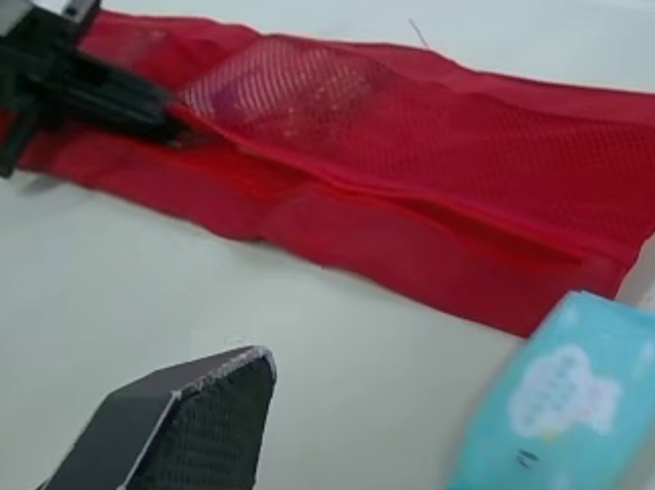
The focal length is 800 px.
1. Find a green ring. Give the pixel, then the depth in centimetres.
No green ring in view
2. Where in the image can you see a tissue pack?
(564, 417)
